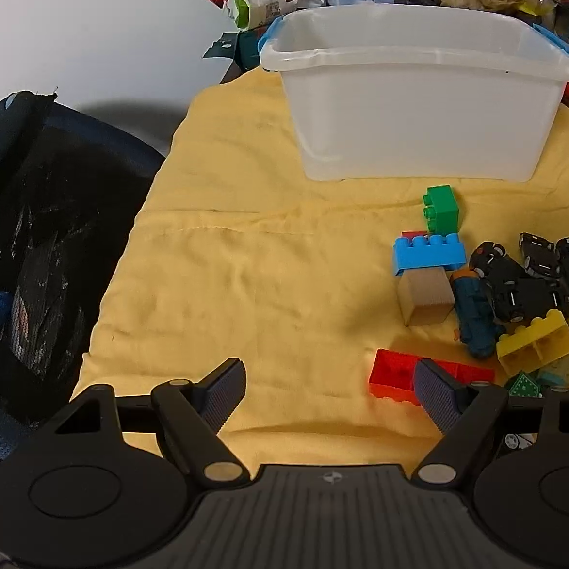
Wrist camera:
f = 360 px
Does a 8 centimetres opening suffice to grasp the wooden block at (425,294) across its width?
Yes
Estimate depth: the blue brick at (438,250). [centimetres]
23.9 centimetres
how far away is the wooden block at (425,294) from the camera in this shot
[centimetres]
22.9 centimetres
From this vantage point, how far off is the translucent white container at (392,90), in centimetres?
25.5 centimetres
